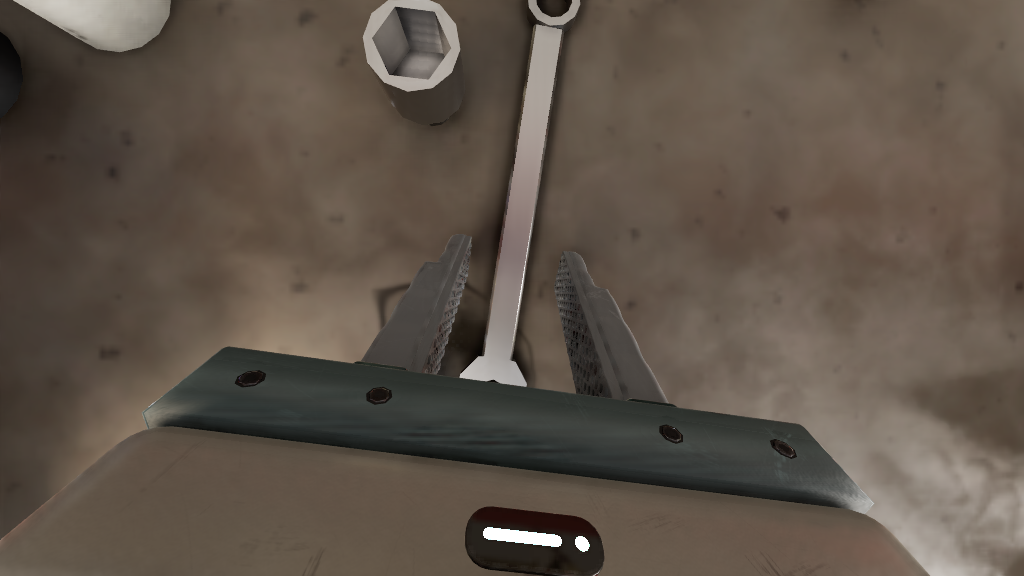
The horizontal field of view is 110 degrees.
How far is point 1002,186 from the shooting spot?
245 millimetres

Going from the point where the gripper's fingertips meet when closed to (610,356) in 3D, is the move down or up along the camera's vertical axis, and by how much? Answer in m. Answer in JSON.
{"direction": "down", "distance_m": 0.036}

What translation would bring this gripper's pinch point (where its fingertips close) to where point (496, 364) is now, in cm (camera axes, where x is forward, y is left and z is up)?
(1.2, 1.1, -6.0)

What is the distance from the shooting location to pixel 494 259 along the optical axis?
0.227 m

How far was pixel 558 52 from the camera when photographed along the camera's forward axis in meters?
0.219

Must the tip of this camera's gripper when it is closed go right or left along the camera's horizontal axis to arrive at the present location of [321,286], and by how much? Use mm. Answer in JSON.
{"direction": "left", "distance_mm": 117}

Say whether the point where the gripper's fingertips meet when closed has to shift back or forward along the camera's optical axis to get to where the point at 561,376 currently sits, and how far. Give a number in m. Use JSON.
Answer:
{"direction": "forward", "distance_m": 0.022}

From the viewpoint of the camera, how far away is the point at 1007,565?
249 millimetres

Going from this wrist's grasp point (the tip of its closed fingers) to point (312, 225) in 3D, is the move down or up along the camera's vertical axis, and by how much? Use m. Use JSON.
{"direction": "up", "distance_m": 0.023}

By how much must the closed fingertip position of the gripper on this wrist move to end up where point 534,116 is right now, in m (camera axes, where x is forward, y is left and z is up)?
(0.011, -0.012, 0.089)

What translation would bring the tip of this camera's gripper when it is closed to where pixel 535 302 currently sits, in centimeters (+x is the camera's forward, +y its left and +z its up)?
(2.1, -1.4, -2.3)

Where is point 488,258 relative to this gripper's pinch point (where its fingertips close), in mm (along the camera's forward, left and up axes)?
(19, 16, 4)

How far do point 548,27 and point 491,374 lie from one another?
0.211 metres

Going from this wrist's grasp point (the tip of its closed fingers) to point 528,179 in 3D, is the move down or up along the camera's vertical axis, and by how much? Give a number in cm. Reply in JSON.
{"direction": "up", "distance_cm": 5.1}

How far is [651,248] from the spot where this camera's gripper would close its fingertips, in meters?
0.092

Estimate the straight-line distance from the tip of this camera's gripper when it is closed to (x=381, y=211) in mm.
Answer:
88

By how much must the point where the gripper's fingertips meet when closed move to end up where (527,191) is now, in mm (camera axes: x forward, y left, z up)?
(11, -8, 44)

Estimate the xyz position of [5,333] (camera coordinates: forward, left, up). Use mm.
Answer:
(212, 294, -26)
